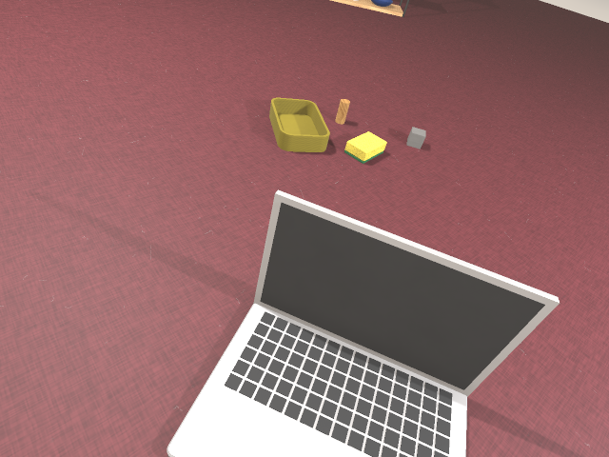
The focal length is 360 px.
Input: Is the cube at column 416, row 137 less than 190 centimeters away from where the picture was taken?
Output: Yes
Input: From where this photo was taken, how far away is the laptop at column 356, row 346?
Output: About 48.0 centimeters
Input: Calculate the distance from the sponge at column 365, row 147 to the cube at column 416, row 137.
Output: About 17.7 centimeters
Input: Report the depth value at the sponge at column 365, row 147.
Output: About 83.8 centimeters
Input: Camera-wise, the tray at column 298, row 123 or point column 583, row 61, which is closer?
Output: The tray at column 298, row 123
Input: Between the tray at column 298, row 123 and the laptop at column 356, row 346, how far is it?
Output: About 62.1 centimeters
